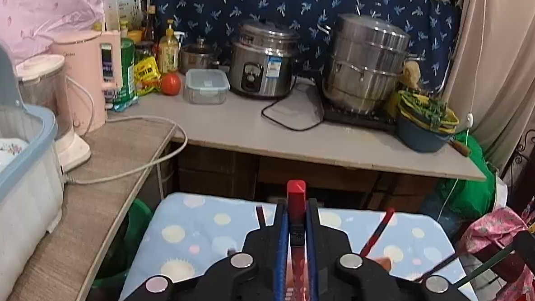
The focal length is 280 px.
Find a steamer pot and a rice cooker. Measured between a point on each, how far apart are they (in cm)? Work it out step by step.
Steamer pot: pixel (364, 63), depth: about 87.4 cm
Rice cooker: pixel (262, 65), depth: about 93.4 cm
Gap across the image: about 33.9 cm
Depth gap = 93.4 - 87.4 = 6.0 cm
Straight-line distance = sqrt(gap across the image^2 + depth gap^2) = sqrt(33.9^2 + 6.0^2) = 34.4 cm
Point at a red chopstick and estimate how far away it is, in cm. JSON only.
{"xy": [296, 198], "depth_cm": 10.7}
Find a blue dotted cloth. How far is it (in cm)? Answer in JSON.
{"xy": [206, 234], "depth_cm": 50.2}
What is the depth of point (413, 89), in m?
1.036
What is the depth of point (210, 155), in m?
0.885
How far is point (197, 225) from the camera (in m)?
0.516
